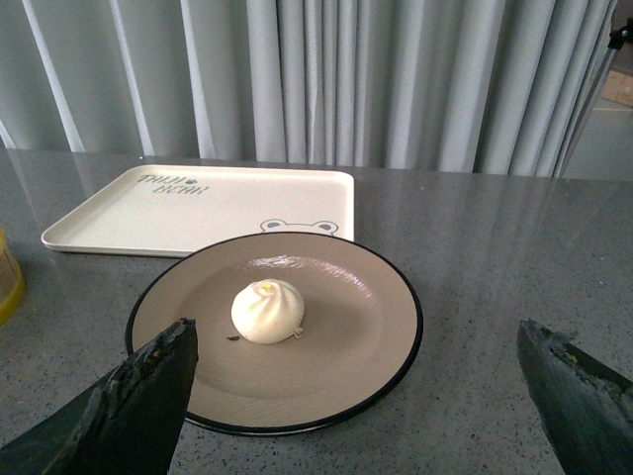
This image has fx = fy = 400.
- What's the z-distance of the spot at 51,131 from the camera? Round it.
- 31 in
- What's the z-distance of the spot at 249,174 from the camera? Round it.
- 26 in
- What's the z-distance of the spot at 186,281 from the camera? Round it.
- 14 in
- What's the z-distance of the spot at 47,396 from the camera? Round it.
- 11 in
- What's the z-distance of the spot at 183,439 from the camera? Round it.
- 10 in
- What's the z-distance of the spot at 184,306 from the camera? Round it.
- 13 in
